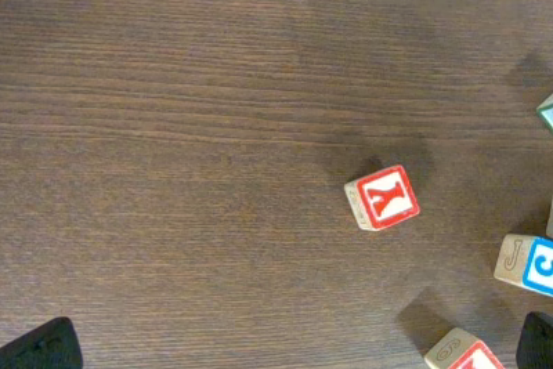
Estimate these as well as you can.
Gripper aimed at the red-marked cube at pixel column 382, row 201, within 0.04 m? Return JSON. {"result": false}
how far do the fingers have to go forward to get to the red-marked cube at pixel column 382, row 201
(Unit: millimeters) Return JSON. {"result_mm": 151}
